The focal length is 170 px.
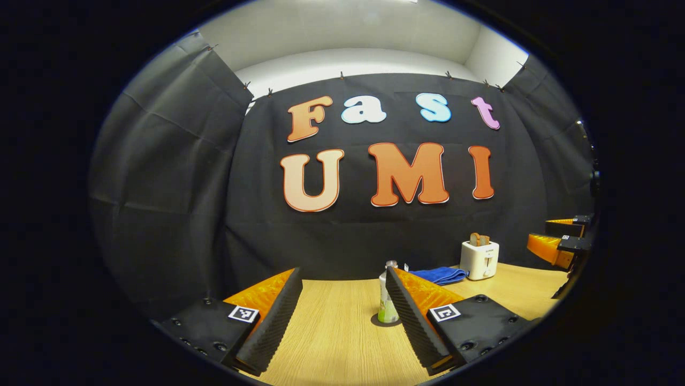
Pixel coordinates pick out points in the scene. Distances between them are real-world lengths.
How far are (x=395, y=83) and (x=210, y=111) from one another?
3.954 ft

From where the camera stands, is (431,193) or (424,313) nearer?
(424,313)

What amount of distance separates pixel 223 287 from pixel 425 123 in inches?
55.46

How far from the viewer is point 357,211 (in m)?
0.728

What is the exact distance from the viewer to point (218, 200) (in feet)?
2.298

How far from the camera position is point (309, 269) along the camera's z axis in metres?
0.734

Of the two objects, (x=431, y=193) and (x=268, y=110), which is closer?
(x=431, y=193)

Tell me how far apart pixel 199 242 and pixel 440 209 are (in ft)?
3.559

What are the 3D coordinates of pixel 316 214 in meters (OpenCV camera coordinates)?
(-0.113, 0.091, 0.752)

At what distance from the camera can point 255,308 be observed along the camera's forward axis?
0.073 m

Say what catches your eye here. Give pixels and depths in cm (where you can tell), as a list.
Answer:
- white toaster [479,260]: 46.0 cm
- dark round coaster [377,322]: 35.0 cm
- small clear water bottle [386,293]
- folded blue cloth [440,275]: 55.3 cm
- wooden table [332,333]

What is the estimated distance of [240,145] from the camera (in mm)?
888

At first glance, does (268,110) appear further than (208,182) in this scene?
Yes

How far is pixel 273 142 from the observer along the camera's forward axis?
90.7 cm

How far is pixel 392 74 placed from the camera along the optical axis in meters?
0.906

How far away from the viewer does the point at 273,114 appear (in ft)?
3.254

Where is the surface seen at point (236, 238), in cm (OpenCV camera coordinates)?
(-53.1, 24.1, 72.3)

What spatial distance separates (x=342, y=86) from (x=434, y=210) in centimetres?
106.8
